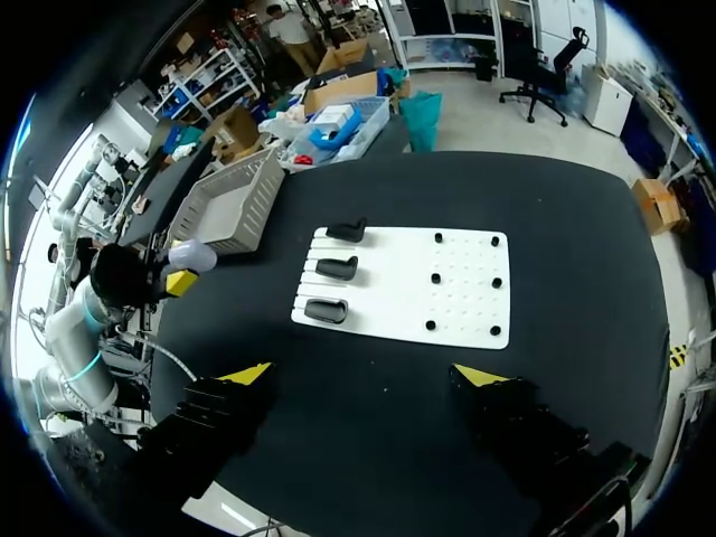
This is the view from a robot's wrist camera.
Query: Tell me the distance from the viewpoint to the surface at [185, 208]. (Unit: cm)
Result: 52.1
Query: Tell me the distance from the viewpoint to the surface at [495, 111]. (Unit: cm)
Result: 141.5
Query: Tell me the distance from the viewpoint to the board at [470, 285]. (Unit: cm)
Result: 27.7
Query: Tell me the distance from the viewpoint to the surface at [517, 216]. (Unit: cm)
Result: 29.5
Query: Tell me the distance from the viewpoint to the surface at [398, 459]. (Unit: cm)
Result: 23.2
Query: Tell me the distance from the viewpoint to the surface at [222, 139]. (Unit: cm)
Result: 195.9
